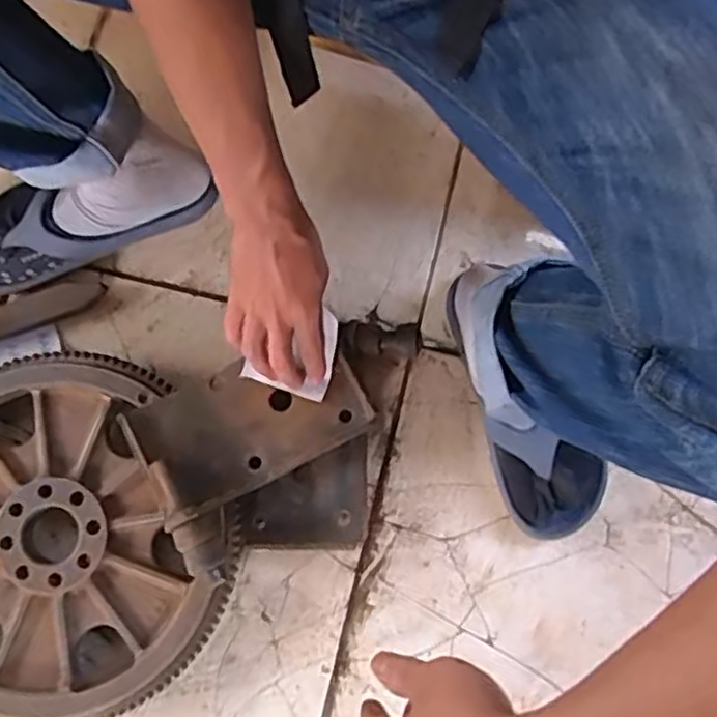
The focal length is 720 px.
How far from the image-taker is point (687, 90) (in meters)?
0.296

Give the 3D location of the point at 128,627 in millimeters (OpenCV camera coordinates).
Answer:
(-200, 235, 630)

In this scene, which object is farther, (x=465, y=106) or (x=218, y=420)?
(x=218, y=420)

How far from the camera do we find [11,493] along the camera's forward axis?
64.3cm

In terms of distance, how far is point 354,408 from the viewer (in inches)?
24.77

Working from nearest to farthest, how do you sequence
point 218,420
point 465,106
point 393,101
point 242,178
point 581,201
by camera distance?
point 581,201
point 465,106
point 242,178
point 218,420
point 393,101

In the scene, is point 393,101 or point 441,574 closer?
point 441,574

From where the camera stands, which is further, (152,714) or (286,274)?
(152,714)

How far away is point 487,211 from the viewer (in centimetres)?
70.9

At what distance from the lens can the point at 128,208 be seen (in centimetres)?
64.2

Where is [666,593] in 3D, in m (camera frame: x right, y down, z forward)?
(0.283, 0.216, 0.663)

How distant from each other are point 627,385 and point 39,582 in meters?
0.530

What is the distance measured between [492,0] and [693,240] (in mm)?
204

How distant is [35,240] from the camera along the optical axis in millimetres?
666

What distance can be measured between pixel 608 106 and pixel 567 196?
0.043 m

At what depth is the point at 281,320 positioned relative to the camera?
1.869 feet

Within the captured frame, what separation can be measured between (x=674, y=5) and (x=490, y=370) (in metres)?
0.263

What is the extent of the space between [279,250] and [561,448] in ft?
0.969

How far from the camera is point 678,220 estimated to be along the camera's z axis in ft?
0.922

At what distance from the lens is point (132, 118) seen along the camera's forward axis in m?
0.570

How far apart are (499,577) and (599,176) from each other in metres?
0.439

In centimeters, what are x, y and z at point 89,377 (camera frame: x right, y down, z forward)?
(-23.9, 1.7, 64.3)

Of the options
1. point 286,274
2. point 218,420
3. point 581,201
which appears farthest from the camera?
point 218,420
